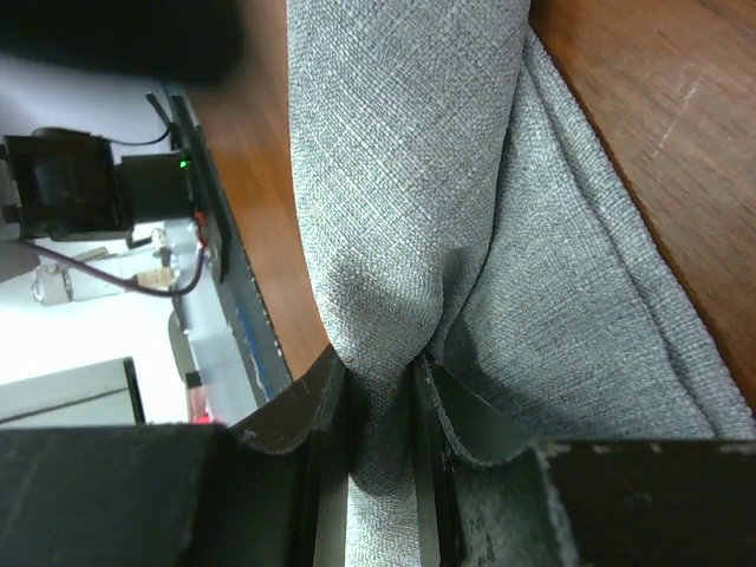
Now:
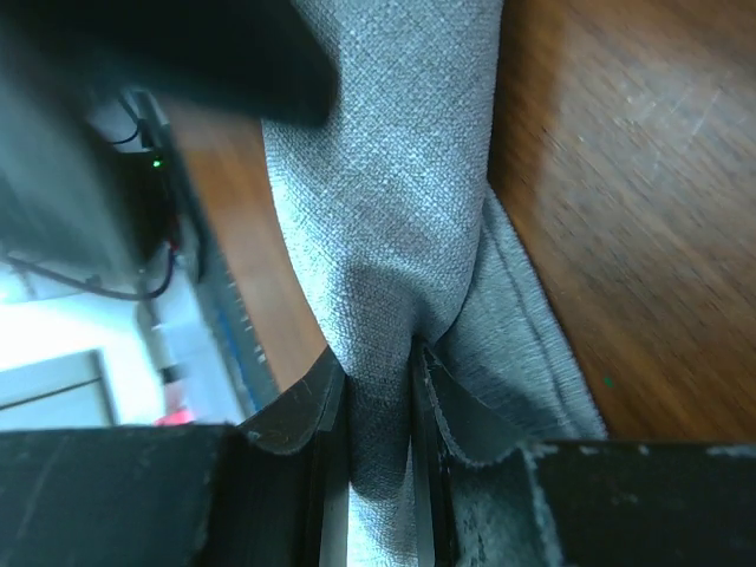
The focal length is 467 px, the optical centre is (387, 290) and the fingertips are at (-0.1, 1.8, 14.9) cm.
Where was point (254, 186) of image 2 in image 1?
[279, 184]
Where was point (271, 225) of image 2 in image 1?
[292, 222]
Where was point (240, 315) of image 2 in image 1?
[259, 311]
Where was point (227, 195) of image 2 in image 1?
[253, 194]
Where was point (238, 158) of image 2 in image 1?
[263, 155]
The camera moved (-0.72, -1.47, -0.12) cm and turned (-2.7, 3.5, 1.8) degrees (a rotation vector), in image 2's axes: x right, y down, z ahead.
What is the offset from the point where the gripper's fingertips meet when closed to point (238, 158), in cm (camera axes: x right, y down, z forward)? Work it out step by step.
In image 1: (263, 155)
Lens distortion: small
With the camera's turn undone = (263, 155) rotated by (2.7, -3.5, -1.8) degrees = (225, 133)
Parallax in y = 133 - 158 = -25 px
Pixels from centre = 133 - 290 = -157 px
Depth = (focal length * move down - pixels from centre * move ahead) / parallax = (467 * (-1.47) - (-157) * (-0.12)) / (-25) = (-686.49 - 18.84) / (-25) = -705.33 / (-25) = 28.2 cm
Right of the camera = (x - centre x) * depth / focal length = (238 - 387) * 28.2 / 467 = -9.0 cm
Down from the camera = (y - centre y) * depth / focal length = (158 - 290) * 28.2 / 467 = -8.0 cm
From the fingertips = (right, down, depth) - fingertips = (-9.0, -8.0, 28.2) - (-0.1, 1.8, 14.9) = (-8.9, -9.8, 13.3) cm
Would the fingertips close on that exact spot? no
